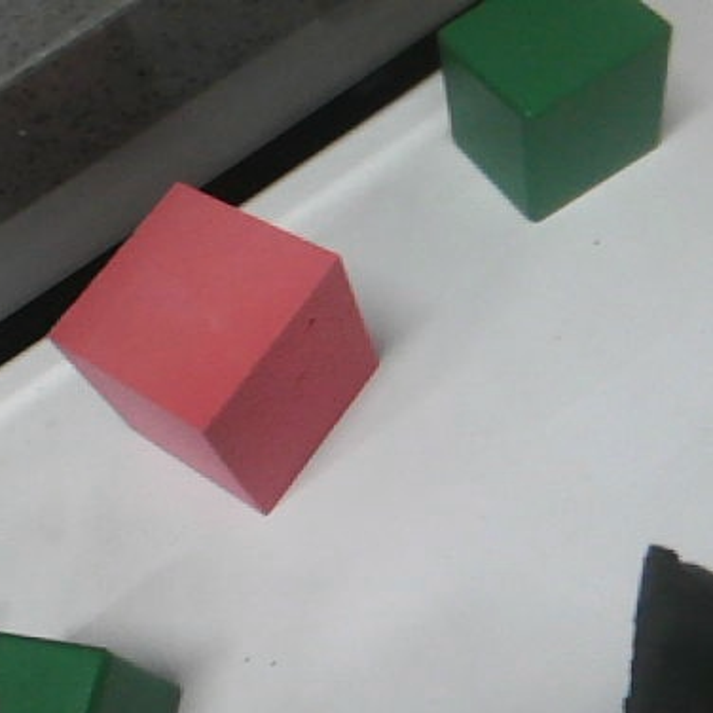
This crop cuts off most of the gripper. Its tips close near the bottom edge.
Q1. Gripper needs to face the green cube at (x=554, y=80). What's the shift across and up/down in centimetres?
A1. Right 7.3 cm, up 6.8 cm.

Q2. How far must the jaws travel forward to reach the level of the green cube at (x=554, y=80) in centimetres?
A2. 18.0 cm.

